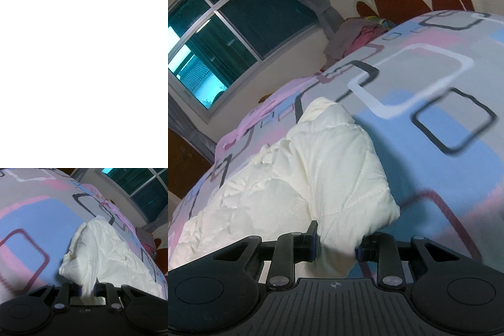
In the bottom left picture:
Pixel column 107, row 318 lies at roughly 4.6 centimetres from the camera.
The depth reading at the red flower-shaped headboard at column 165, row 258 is 127.5 centimetres.
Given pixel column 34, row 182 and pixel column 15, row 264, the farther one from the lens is pixel column 34, row 182.
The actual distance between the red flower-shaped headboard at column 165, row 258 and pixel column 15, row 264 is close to 196.4 centimetres.
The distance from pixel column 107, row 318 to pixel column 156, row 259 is 196.7 centimetres.
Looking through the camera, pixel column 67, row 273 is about 13.3 centimetres away.
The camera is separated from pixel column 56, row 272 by 17.9 centimetres.
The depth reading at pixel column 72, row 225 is 28.1 centimetres.
